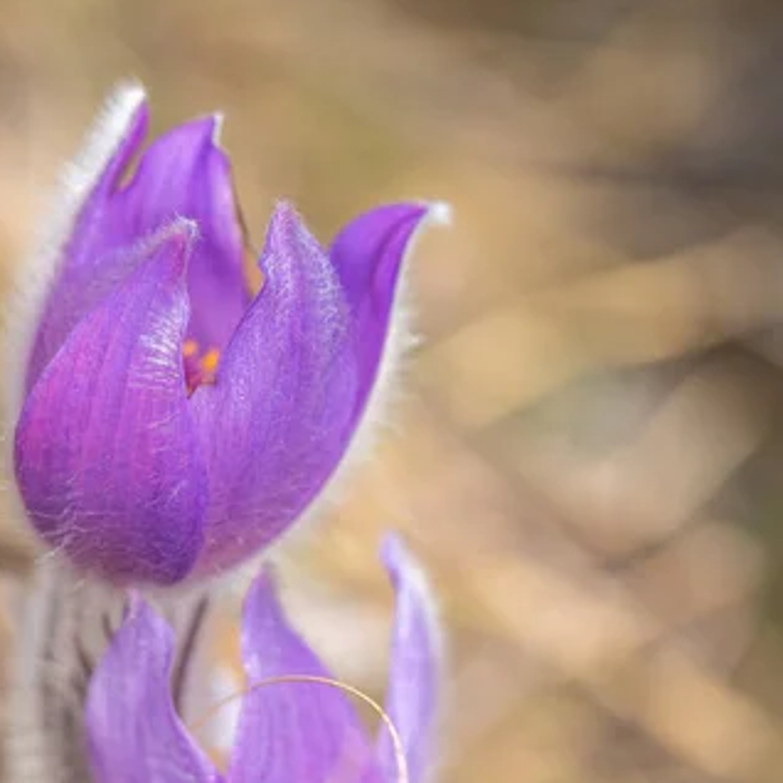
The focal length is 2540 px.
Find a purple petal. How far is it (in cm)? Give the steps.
Pixel: (277, 397)
Opposite edges: (242, 560), (306, 230)
Span in the image = √((306 - 242)² + (560 - 230)²) = 336 px
True span ≈ 3.0 cm
Depth = focal length · true span / span in the image = 2540 · 3.0 / 336 = 22.7 cm
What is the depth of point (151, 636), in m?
0.23
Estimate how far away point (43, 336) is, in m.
0.23
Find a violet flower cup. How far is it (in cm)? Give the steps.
Pixel: (190, 360)
Opposite edges: (126, 582), (215, 119)
Span in the image = √((215 - 126)² + (582 - 119)²) = 471 px
True span ≈ 4.2 cm
Depth = focal length · true span / span in the image = 2540 · 4.2 / 471 = 22.6 cm
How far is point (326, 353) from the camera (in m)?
0.23
